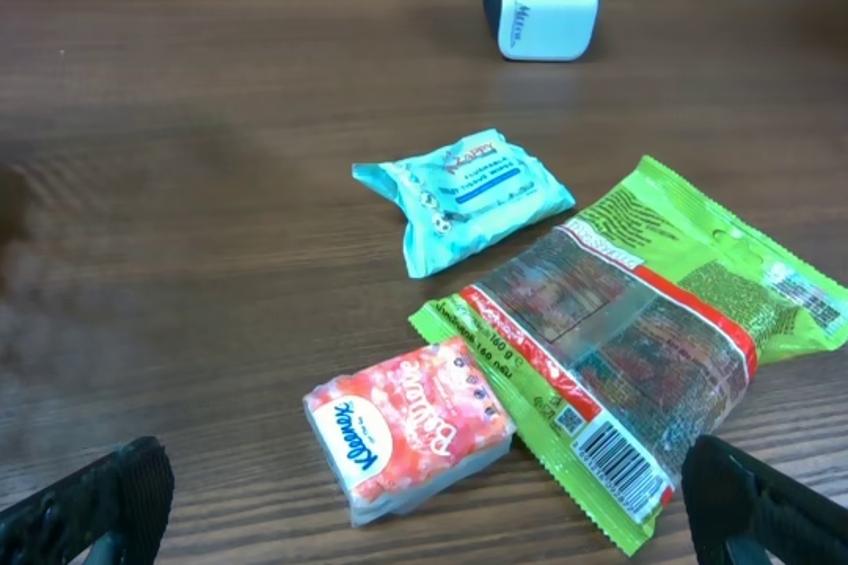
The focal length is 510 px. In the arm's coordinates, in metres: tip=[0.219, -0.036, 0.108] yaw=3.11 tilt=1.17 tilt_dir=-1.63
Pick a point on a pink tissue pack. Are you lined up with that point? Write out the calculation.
Pink tissue pack: pixel (407, 433)
Where the gripper would land if it went straight down: below the picture
Error right in the picture: about -0.002 m
Error up in the picture: about 0.050 m
Picture right, in the arm's axes = (cos(yaw), sin(yaw)) = (cos(3.11), sin(3.11)) = (-1.000, 0.032)
Picture up, in the arm's axes = (-sin(yaw), cos(yaw)) = (-0.032, -1.000)
Move = error right * picture right + error up * picture up = -0.002 * (-1.000, 0.032) + 0.050 * (-0.032, -1.000) = (0.000, -0.050) m
New position = tip + move = (0.219, -0.036) + (0.000, -0.050) = (0.219, -0.086) m
Length of the move = sqrt(0.000^2 + (-0.050)^2) = 0.050 m
Lined up (within 0.02 m)? 0.050 >= 0.02, so no
